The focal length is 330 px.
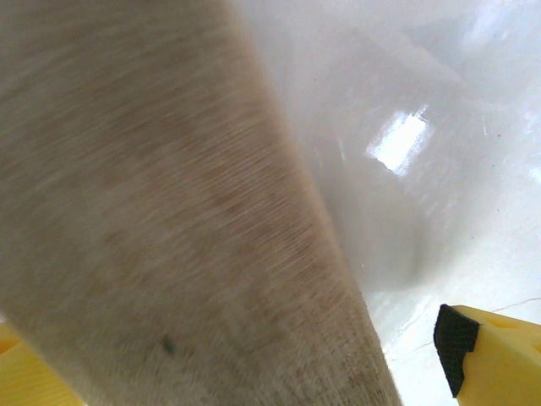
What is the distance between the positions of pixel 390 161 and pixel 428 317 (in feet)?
0.21

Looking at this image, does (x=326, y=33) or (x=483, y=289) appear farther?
(x=483, y=289)

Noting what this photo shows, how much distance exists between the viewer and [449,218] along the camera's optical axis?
107 millimetres

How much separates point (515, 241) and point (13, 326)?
0.15 meters

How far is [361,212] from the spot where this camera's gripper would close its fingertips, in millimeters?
42

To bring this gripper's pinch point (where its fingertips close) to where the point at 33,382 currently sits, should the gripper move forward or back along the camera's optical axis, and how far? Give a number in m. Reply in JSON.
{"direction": "back", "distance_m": 0.028}

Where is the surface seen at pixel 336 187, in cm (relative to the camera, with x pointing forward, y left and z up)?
(9.8, -2.0, 0.5)

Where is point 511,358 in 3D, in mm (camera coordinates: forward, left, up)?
(66, -49, -31)

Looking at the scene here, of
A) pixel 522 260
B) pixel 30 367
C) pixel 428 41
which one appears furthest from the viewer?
pixel 522 260

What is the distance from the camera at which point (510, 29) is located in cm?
8.7

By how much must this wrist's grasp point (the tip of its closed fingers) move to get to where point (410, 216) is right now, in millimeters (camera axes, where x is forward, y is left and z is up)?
(11, -43, 29)

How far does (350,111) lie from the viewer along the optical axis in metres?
0.09

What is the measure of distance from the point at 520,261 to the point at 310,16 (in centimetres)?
10.9

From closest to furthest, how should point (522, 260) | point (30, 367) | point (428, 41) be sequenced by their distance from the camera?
point (30, 367) < point (428, 41) < point (522, 260)

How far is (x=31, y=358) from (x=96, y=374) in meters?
0.01

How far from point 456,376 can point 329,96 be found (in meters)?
0.08

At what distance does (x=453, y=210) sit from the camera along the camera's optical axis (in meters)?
0.11

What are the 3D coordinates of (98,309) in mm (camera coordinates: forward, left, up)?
(69, 36, -22)

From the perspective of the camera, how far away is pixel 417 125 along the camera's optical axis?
94 millimetres

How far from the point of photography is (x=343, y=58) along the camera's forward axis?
85mm

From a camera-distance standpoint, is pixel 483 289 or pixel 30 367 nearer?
pixel 30 367

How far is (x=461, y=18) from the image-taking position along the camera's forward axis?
0.09 metres

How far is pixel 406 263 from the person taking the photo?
0.11 meters

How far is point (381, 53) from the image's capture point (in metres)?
0.09

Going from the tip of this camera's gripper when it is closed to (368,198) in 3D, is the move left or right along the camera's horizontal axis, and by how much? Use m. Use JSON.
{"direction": "right", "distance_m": 0.029}

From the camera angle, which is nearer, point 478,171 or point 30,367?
point 30,367
